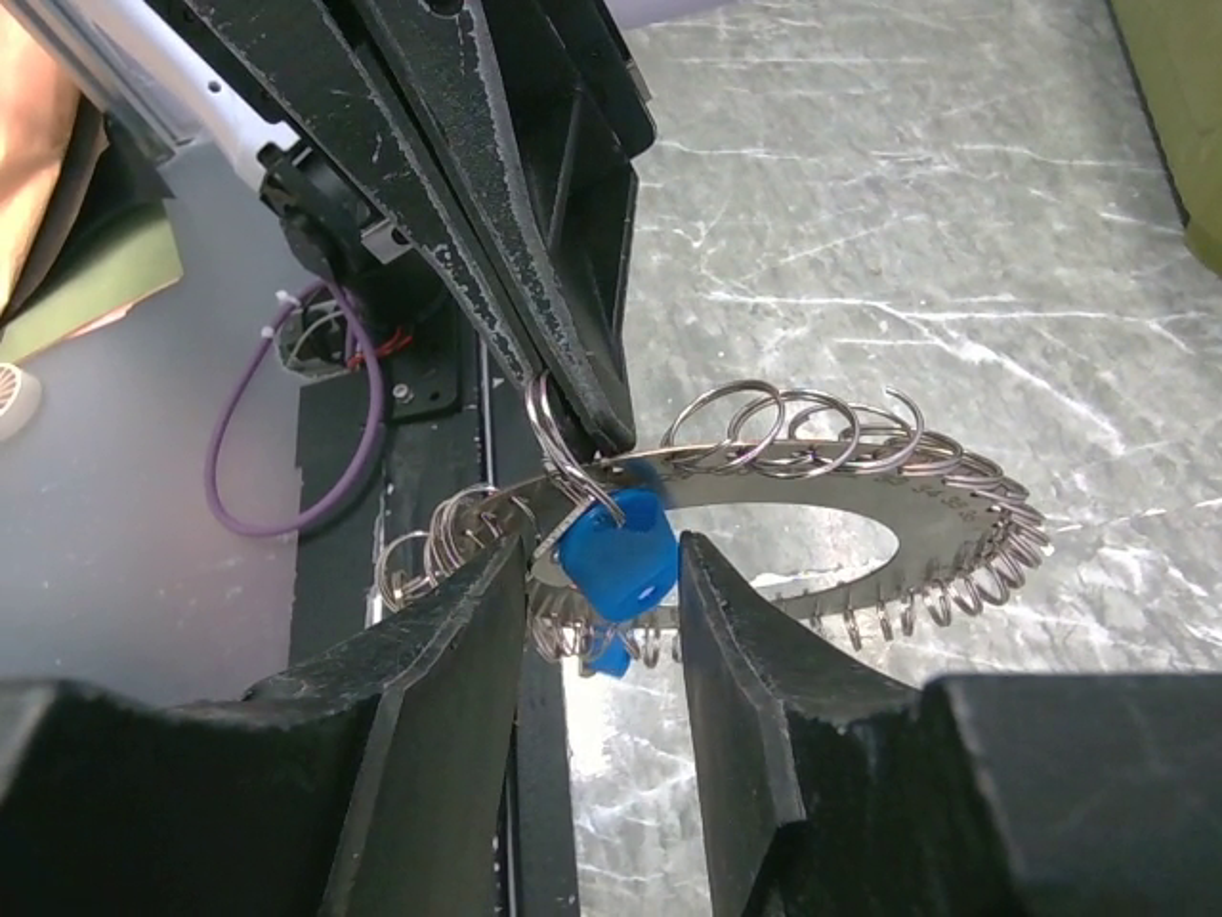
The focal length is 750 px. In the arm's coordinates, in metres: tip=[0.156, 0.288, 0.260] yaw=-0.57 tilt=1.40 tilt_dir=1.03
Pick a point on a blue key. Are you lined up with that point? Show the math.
Blue key: at (611, 554)
Going straight down, the gripper lands at: (598, 547)
Error right in the image ≈ 0.004 m
Error up in the image ≈ -0.005 m
Image right, in the arm's axes = (cos(yaw), sin(yaw)) = (cos(-0.57), sin(-0.57)) = (0.842, -0.540)
Image up, in the arm's axes = (-sin(yaw), cos(yaw)) = (0.540, 0.842)
Move = error right × image right + error up × image up = 0.004 × (0.842, -0.540) + (-0.005) × (0.540, 0.842) = (0.001, -0.006) m
Target = tip + move = (0.156, 0.288) + (0.001, -0.006) = (0.157, 0.282) m
Distance to move = √(0.001² + (-0.006)²) = 0.006 m
Lined up (within 0.02 m)? 0.006 < 0.02, so yes
